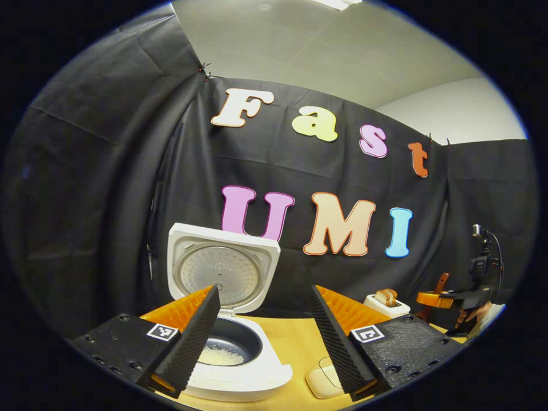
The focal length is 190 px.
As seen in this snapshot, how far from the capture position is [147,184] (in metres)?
0.57

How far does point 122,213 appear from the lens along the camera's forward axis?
1.525 feet

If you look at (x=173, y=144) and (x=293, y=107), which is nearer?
(x=173, y=144)

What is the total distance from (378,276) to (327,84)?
2.11 m

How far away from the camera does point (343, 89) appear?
5.245 feet

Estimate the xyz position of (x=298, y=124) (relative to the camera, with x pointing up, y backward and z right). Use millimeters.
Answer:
(448, -807, 124)

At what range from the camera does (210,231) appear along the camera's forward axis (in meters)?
0.34

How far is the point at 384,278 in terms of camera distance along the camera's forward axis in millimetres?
767

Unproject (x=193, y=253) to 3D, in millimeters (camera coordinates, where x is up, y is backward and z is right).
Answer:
(-109, -331, -161)

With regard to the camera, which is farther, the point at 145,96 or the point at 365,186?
the point at 365,186

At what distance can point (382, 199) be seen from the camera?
0.79 meters

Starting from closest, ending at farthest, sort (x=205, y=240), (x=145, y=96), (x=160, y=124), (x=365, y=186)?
(x=205, y=240), (x=145, y=96), (x=160, y=124), (x=365, y=186)

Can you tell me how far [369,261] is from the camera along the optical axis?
771mm

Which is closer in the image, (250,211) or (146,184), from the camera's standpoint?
(146,184)

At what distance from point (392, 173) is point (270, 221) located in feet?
2.30

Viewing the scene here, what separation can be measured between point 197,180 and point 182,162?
4.46 inches

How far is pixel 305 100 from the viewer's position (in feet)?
2.74

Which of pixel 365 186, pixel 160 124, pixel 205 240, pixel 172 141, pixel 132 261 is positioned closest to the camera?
pixel 205 240

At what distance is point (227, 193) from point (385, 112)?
220.7 cm

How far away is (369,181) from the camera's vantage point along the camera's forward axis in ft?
2.61

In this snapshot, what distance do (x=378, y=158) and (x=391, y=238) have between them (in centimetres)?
47.5

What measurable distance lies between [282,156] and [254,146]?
13.6 cm

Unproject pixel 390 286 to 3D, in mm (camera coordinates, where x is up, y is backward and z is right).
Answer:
(-499, -754, 647)
